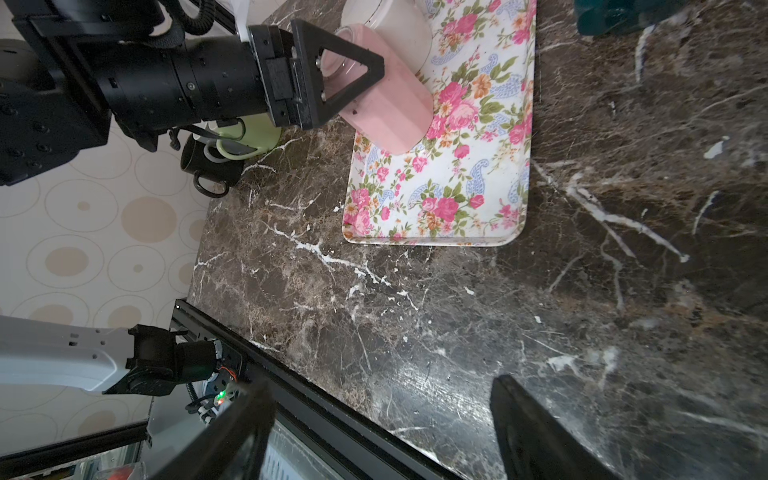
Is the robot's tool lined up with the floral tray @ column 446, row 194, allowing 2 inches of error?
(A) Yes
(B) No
B
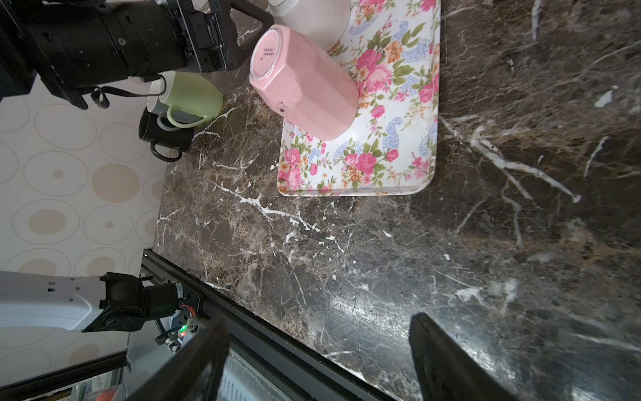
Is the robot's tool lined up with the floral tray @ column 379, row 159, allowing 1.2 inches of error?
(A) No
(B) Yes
A
